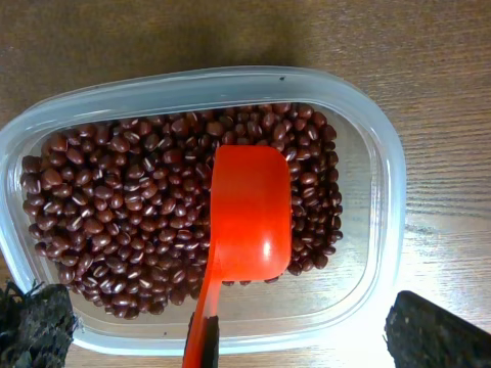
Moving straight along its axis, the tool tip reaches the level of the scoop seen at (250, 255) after 0.032 m.
